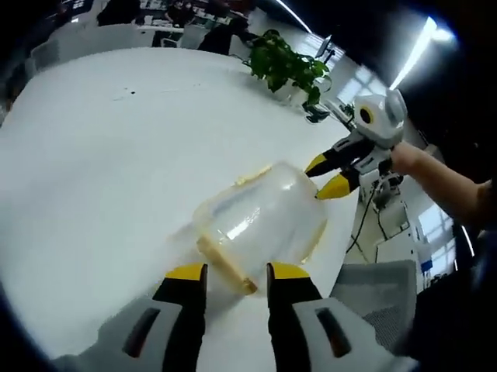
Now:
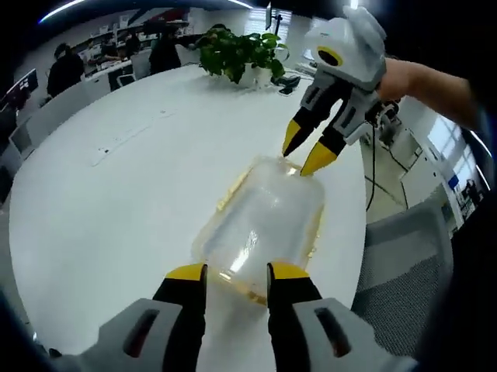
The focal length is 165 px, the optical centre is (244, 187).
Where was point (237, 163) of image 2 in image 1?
[250, 160]
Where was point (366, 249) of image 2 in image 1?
[336, 284]
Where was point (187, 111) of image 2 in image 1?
[220, 96]
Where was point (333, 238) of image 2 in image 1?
[313, 262]
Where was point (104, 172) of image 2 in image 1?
[121, 111]
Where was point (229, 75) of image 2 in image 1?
[269, 82]
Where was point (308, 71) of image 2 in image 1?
[336, 112]
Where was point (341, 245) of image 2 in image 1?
[318, 271]
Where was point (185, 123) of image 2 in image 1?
[215, 104]
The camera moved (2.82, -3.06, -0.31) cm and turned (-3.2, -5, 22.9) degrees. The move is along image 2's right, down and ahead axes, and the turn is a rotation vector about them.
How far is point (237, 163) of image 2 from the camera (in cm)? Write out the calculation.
In image 1: (250, 160)
Lens distortion: small
With the camera's turn undone = (250, 160) rotated by (3.2, 5, -22.9) degrees = (251, 147)
Shift in y = 147 - 163 = -16 px
Pixels from centre = 147 - 187 = -40 px
Depth = (focal length · move down - pixels from centre · move ahead) / shift = (165 · (-3.06) - (-40) · (-0.31)) / (-16) = (-504.9 - 12.4) / (-16) = -517.3 / (-16) = 32.3 cm
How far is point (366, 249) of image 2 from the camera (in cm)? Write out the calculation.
In image 1: (336, 284)
Lens distortion: too large to triangulate
Depth ≈ 25.4 cm
